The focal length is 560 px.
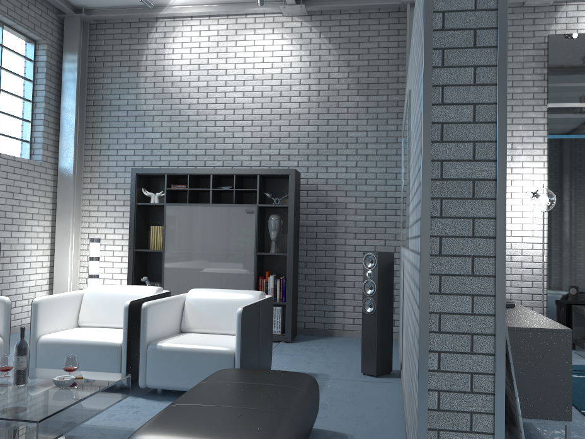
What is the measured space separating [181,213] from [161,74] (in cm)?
196

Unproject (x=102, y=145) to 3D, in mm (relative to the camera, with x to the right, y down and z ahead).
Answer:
(-2449, -958, 7236)

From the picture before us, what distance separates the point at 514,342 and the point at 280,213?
3852mm

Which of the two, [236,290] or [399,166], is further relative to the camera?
[399,166]

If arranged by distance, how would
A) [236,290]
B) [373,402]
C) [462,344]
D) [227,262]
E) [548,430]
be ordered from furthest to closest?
[227,262], [236,290], [373,402], [548,430], [462,344]

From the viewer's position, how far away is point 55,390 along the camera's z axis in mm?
3002

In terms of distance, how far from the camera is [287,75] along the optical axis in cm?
685

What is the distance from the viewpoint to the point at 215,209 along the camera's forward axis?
6.33m

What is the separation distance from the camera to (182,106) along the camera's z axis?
707 centimetres

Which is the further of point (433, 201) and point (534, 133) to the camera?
point (534, 133)

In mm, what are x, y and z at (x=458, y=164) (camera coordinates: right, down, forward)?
(625, -207, 2096)

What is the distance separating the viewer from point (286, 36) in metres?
6.87

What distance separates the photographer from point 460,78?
211 centimetres

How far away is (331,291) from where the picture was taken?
21.8 feet

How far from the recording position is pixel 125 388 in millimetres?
3326

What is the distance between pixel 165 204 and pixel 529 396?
453cm

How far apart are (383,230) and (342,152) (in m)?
1.05

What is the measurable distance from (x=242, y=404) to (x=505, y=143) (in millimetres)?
1650

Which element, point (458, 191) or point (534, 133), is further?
point (534, 133)

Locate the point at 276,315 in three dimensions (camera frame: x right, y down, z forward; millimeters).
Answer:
(-181, 1060, 6196)

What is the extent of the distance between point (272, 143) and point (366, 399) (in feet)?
12.1

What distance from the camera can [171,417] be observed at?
2461 mm

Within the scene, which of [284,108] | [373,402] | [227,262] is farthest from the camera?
[284,108]
